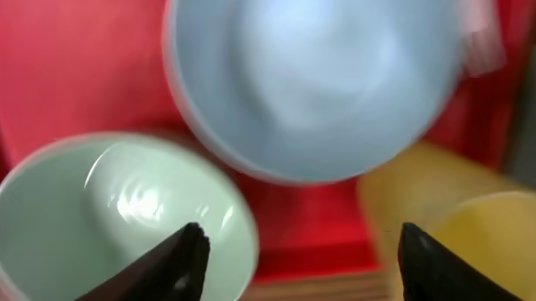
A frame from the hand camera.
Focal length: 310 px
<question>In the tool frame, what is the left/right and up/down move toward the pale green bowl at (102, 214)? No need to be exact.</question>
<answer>The alignment correction needed for the pale green bowl at (102, 214) in the gripper's own frame is 5 in to the left and 2 in down.</answer>
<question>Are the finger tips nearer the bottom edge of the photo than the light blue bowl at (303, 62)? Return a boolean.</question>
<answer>True.</answer>
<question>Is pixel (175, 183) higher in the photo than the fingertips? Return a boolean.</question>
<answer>True.</answer>
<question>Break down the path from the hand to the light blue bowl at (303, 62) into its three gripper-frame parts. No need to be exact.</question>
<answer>0 in to the right, 1 in up and 4 in forward in the gripper frame.</answer>
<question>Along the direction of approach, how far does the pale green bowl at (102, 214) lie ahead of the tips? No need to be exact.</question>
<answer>3 in from the fingertips.</answer>
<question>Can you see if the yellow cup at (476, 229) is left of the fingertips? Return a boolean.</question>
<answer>False</answer>
